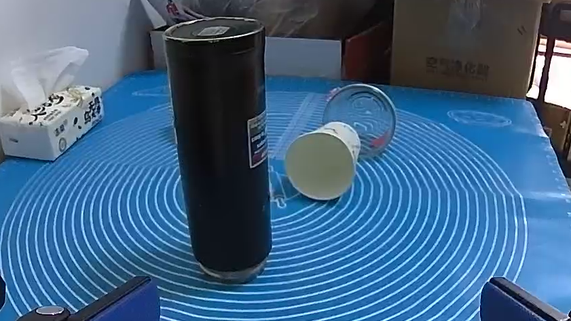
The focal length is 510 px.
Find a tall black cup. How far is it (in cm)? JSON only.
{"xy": [214, 56], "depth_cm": 29.6}
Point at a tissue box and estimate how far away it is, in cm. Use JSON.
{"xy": [37, 133], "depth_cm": 52.5}
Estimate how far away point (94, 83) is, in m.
0.744
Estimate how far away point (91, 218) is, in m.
0.446
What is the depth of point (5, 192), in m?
0.477
